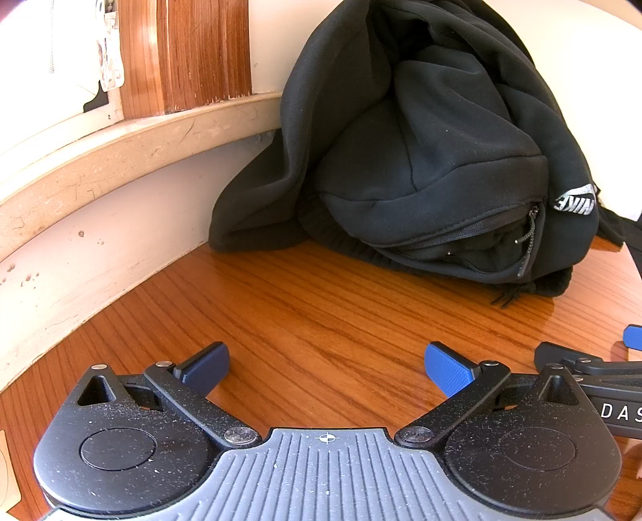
How much distance separates the camera from the surface at (183, 64)?
A: 151 mm
B: 77 mm
A
What is the distance between the surface at (183, 64) and the surface at (100, 382), measured point to point?
A: 195 mm
B: 315 mm
C: 120 mm
A
Could you check which is nearer to the camera, the surface at (104, 283) or the surface at (100, 382)?
A: the surface at (104, 283)
B: the surface at (100, 382)
B
I want to know how far the surface at (581, 286) is from the surface at (291, 410).
A: 140 mm
B: 248 mm
B
The surface at (291, 410) is it farther from camera than the surface at (581, 286)?
A: Yes
B: No
B
Find the distance between the surface at (278, 42) and the surface at (253, 332).
A: 510 mm
B: 268 mm
B
How far does the surface at (278, 42) lie from the point of view of this shot?
A: 411 mm
B: 230 mm
C: 129 mm
B
